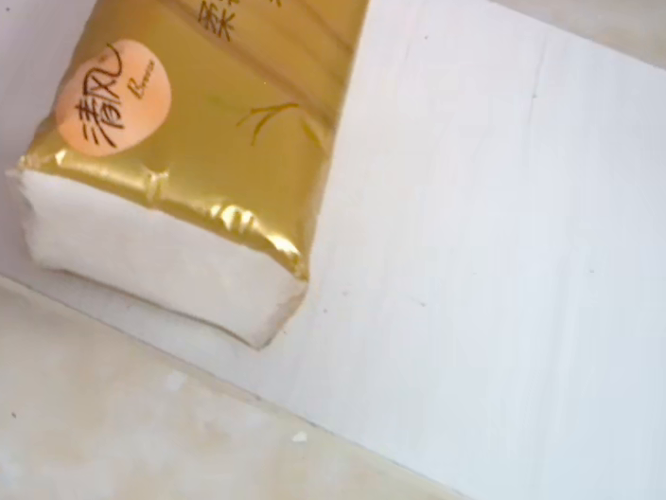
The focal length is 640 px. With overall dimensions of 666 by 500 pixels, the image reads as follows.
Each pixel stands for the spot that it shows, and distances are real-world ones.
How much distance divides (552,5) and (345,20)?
0.885 ft

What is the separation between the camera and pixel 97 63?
5.86 inches

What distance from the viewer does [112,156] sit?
14.3 centimetres

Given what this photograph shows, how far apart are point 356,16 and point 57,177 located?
97mm

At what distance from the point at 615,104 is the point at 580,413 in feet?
0.42

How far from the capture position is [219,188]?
0.15 metres

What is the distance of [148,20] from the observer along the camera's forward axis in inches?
6.10

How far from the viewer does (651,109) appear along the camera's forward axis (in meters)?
0.31

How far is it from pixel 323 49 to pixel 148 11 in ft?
0.16

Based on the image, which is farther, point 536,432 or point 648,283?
point 648,283

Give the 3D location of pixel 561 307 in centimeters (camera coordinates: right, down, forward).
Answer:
(7.7, 1.8, 26.2)

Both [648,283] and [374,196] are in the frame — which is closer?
[374,196]

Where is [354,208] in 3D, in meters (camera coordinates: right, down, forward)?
(0.005, -0.015, 0.249)

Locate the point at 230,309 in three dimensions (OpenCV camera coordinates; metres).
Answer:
(-0.032, 0.016, 0.193)

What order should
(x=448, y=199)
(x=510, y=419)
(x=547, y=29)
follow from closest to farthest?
(x=510, y=419), (x=448, y=199), (x=547, y=29)

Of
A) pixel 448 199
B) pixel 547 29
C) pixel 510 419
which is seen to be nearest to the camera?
pixel 510 419

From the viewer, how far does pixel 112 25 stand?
155 millimetres

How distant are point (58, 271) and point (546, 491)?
0.567 ft

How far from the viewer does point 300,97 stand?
165 mm

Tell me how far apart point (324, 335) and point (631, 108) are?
0.17 m

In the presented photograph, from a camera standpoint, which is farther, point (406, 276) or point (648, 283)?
point (648, 283)

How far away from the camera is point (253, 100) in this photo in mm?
158

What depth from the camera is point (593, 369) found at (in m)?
0.26
